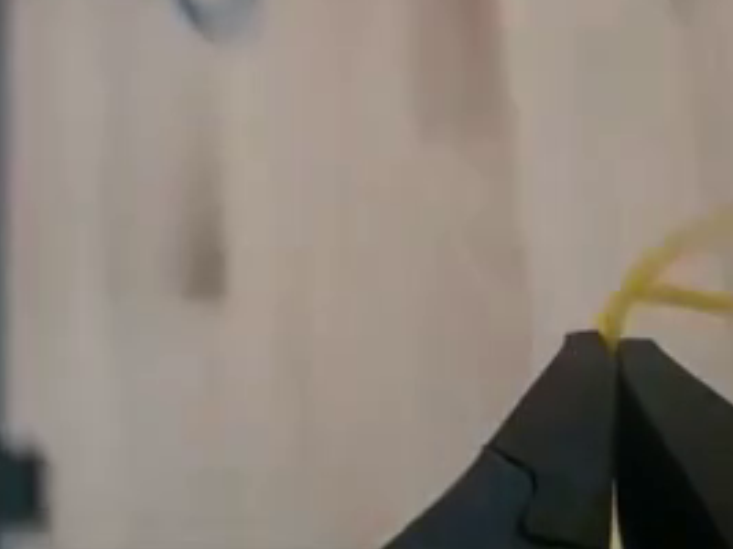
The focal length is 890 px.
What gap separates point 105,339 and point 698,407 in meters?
0.238

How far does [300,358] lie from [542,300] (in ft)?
0.237

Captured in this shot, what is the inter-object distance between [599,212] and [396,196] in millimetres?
58

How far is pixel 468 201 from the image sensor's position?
0.232 meters

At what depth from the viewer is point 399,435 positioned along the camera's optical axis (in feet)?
0.774

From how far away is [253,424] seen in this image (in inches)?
10.24

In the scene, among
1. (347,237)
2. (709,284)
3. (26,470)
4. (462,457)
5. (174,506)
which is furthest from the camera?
(26,470)

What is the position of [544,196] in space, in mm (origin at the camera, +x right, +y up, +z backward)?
(45, 20, -221)

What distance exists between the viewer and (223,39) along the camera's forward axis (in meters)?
0.282

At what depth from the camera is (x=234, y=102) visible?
0.907 ft

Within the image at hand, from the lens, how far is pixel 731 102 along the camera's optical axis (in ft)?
0.650

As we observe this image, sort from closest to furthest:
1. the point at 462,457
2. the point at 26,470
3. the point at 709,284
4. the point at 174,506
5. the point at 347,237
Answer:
1. the point at 709,284
2. the point at 462,457
3. the point at 347,237
4. the point at 174,506
5. the point at 26,470

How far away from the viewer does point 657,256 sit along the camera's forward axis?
204mm

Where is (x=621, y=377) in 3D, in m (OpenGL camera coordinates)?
(0.027, -0.011, -0.090)

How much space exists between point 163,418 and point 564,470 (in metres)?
0.221

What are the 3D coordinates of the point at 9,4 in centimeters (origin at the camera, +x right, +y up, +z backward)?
(-12.3, 9.6, -33.4)

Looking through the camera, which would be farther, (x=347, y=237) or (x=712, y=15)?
(x=347, y=237)

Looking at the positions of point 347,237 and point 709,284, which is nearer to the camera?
point 709,284

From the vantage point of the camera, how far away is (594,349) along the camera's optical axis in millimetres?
99

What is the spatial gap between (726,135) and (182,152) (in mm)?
164

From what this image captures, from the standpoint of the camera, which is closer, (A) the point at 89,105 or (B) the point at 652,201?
(B) the point at 652,201

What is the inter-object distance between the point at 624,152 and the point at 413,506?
0.104m

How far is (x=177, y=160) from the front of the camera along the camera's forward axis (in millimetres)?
285
